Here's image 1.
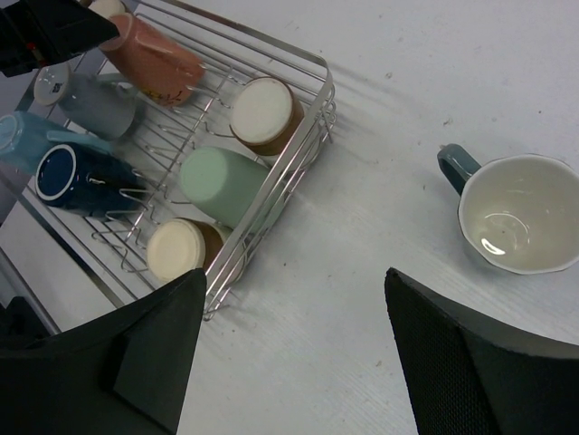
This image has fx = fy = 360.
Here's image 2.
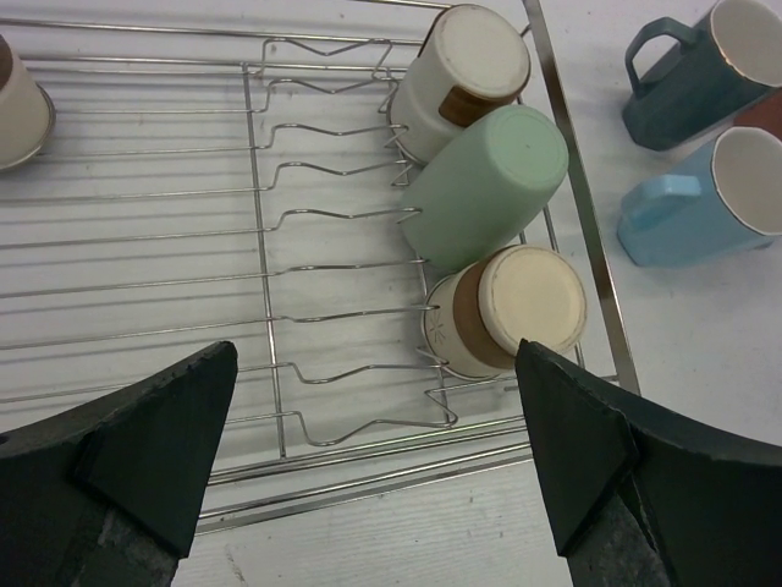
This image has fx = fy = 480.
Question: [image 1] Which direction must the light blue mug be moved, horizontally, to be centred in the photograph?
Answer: right

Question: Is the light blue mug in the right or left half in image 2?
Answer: right

